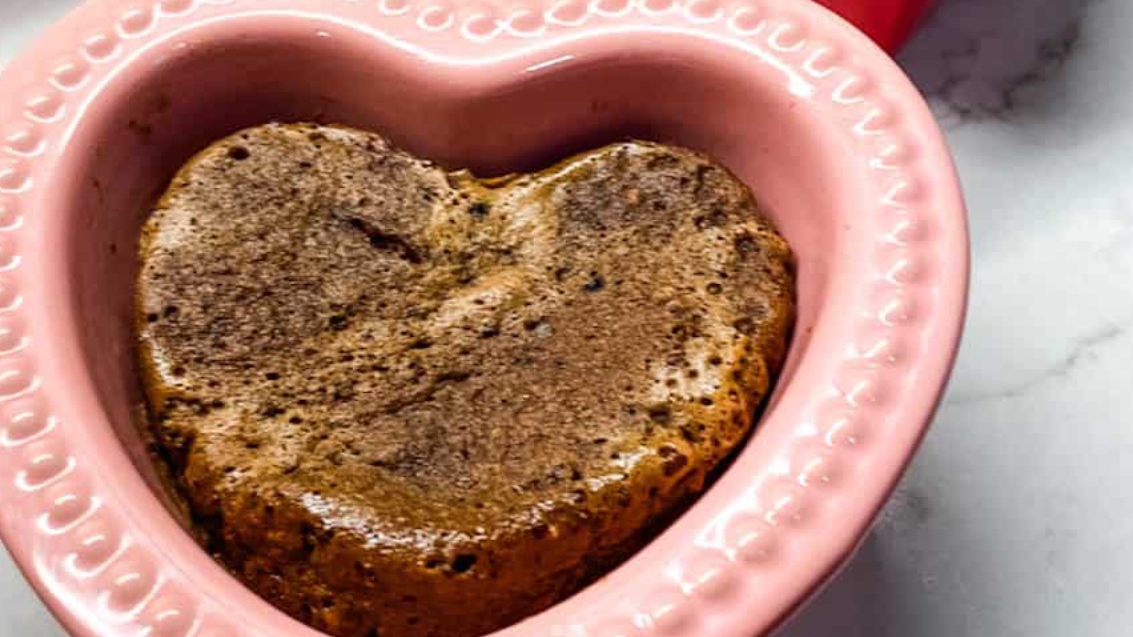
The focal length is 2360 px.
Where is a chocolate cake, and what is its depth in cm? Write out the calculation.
Location: (449, 369)
Edge pixels: (145, 399), (786, 335)
Size in pixels = √((786 - 145)² + (399 - 335)²) = 644 px
True size ≈ 8.2 cm
Depth = focal length · true size / size in pixels = 2360 · 8.2 / 644 = 30.0 cm
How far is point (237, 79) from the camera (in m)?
0.322
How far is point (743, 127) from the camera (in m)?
0.319
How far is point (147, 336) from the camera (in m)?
0.303
